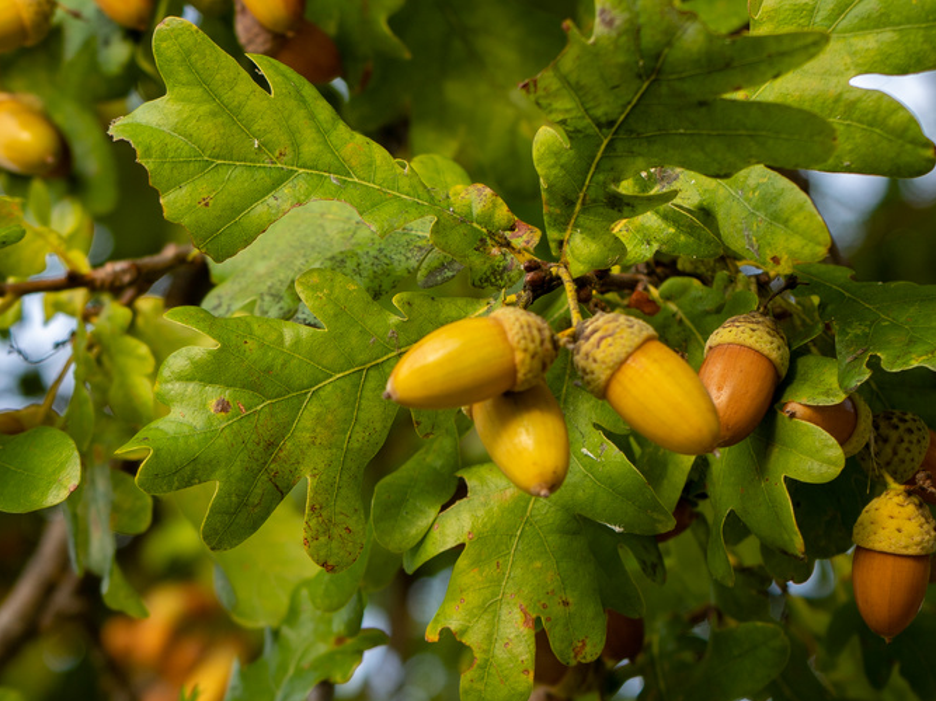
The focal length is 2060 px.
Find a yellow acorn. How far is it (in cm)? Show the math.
Position in the image: (475, 361)
Endpoints: (388, 389), (552, 334)
Apparent span = sqrt((552 - 388)**2 + (389 - 334)**2) = 173 px
Physical span ~ 2.7 cm
Depth = focal length * physical span / apparent span = 2060 * 2.7 / 173 = 32.2 cm
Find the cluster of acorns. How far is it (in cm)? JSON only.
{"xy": [688, 422], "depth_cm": 31.9}
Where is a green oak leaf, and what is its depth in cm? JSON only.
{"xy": [654, 96], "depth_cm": 34.0}
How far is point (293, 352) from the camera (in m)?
0.35
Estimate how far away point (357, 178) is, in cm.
36.3
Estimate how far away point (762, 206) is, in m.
0.34
